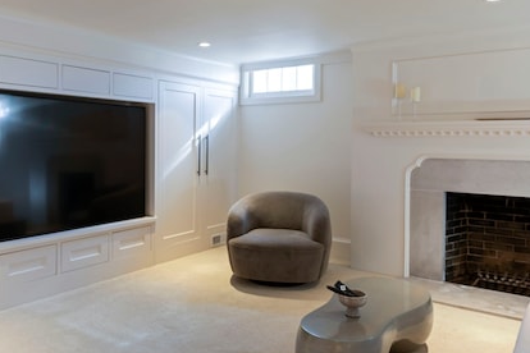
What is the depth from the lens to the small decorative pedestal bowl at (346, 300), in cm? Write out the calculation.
Edges: (335, 281), (359, 316)
Actual size across the view ≈ 24.4 cm
Size in the image = √((359 − 335)² + (316 − 281)²) = 42 px
Focal length ≈ 450 px
Distance = focal length × actual size / size in the image = 450 × 24.4 / 42 = 261.4 cm
